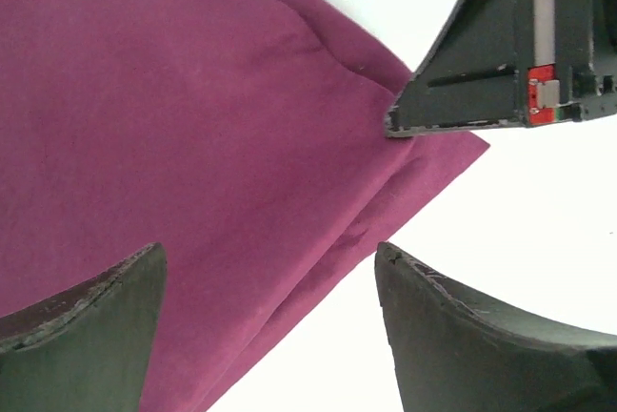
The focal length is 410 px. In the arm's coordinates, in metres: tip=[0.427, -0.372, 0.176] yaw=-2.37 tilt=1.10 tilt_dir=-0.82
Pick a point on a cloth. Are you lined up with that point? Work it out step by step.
Cloth: at (116, 111)
Spot straight below the gripper: (268, 266)
Offset right in the picture ≈ -0.096 m
Offset up in the picture ≈ 0.099 m
Picture right, in the arm's axes = (cos(yaw), sin(yaw)) = (cos(-2.37), sin(-2.37)) = (-0.717, -0.697)
Picture up, in the arm's axes = (-sin(yaw), cos(yaw)) = (0.697, -0.717)
Move = offset right * picture right + offset up * picture up = -0.096 * (-0.717, -0.697) + 0.099 * (0.697, -0.717) = (0.138, -0.004) m
New position = tip + move = (0.427, -0.372) + (0.138, -0.004) = (0.565, -0.376) m
Length of the move = sqrt(0.138^2 + (-0.004)^2) = 0.138 m
Lined up (within 0.02 m)? 0.138 >= 0.02, so no
